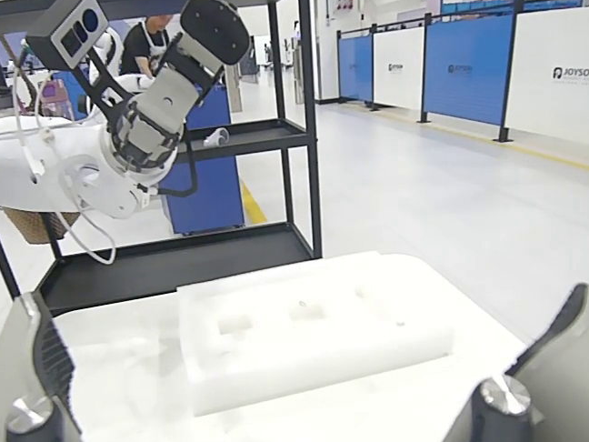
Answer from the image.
Looking at the moulded white foam tray and the black shelf cart, what sits nearer the lens is the moulded white foam tray.
The physical length of the moulded white foam tray comes to roughly 29.3 cm.
